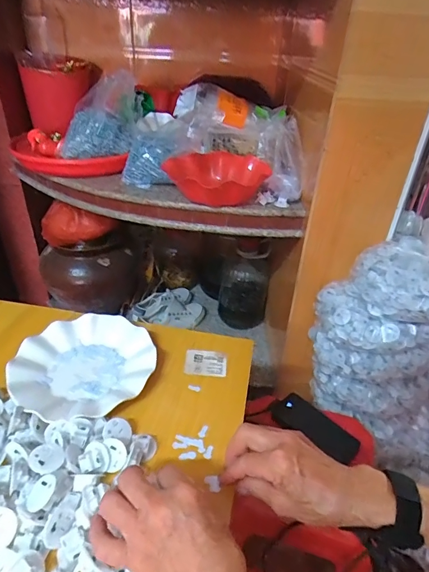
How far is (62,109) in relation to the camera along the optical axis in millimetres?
1123

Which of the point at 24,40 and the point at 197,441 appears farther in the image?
the point at 24,40

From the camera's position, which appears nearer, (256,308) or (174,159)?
(174,159)

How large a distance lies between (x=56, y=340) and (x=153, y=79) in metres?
1.153

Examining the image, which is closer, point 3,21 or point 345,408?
point 345,408

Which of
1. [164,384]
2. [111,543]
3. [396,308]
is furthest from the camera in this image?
[396,308]

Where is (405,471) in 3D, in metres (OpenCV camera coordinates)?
(0.445, 0.430, 0.886)

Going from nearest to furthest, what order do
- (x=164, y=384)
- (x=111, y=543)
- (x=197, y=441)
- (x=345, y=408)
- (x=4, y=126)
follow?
(x=111, y=543)
(x=197, y=441)
(x=164, y=384)
(x=345, y=408)
(x=4, y=126)

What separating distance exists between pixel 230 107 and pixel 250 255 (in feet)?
1.392

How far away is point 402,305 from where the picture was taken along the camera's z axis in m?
0.660

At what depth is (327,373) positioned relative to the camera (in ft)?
2.662

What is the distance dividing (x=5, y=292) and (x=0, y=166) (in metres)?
0.442

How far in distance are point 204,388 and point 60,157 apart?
69.0cm

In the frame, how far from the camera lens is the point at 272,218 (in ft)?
2.667

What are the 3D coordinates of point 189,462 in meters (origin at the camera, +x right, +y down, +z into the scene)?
(-0.028, 0.195, 0.420)

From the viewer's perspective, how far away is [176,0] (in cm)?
114.9

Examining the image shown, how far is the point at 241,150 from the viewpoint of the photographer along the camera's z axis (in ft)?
3.144

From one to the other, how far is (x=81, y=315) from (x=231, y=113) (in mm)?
628

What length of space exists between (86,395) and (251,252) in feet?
2.530

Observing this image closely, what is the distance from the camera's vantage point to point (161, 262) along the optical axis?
56.98 inches

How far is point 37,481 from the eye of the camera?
367mm

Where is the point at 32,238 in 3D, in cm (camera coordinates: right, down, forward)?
(-59.3, -15.5, 124.3)

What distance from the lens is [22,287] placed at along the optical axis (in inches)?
53.09
